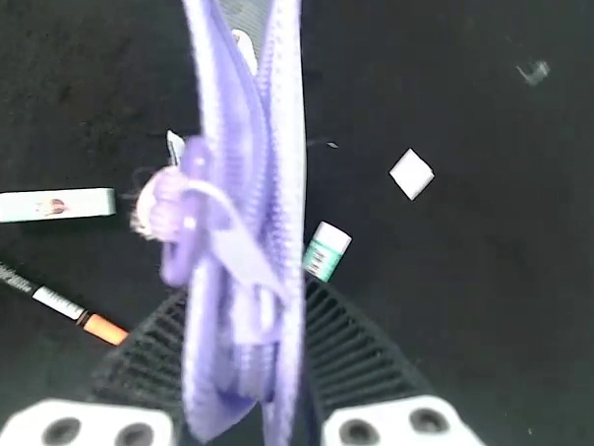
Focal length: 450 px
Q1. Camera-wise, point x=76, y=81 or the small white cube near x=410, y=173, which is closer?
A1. Point x=76, y=81.

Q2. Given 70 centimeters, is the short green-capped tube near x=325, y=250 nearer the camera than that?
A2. Yep.

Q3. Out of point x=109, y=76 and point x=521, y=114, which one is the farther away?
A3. Point x=521, y=114.

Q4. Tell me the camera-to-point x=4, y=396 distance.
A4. 28 centimeters.

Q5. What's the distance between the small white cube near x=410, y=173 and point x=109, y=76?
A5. 21 centimeters.

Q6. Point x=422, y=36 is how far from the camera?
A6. 31 centimeters.

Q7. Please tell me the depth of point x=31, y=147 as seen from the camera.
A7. 27 centimeters.

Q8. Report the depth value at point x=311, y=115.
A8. 30 centimeters.

